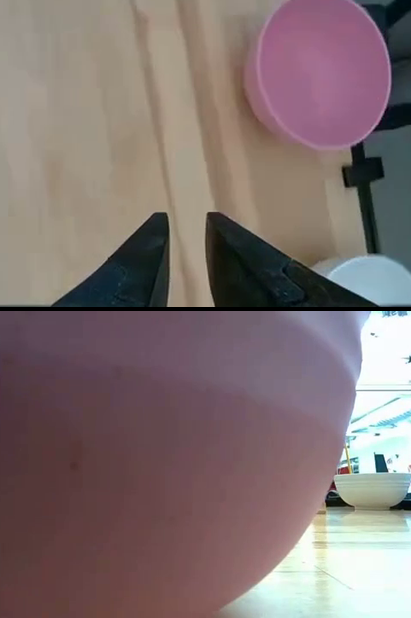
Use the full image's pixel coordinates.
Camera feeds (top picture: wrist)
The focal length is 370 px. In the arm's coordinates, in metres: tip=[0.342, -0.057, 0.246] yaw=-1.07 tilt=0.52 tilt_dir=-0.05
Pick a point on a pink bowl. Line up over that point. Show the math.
Pink bowl: pixel (318, 69)
Spot straight below the gripper: (93, 212)
Offset right in the picture: about 0.253 m
Offset up in the picture: about 0.161 m
Picture right, in the arm's axes = (cos(yaw), sin(yaw)) = (cos(-1.07), sin(-1.07)) = (0.480, -0.877)
Picture up, in the arm's axes = (-sin(yaw), cos(yaw)) = (0.877, 0.480)
Move = offset right * picture right + offset up * picture up = 0.253 * (0.480, -0.877) + 0.161 * (0.877, 0.480) = (0.263, -0.145) m
Goal = tip + move = (0.342, -0.057) + (0.263, -0.145) = (0.605, -0.202) m
Distance to move = sqrt(0.263^2 + (-0.145)^2) = 0.300 m
Lined up before the move (within 0.02 m)? 0.300 >= 0.02, so no
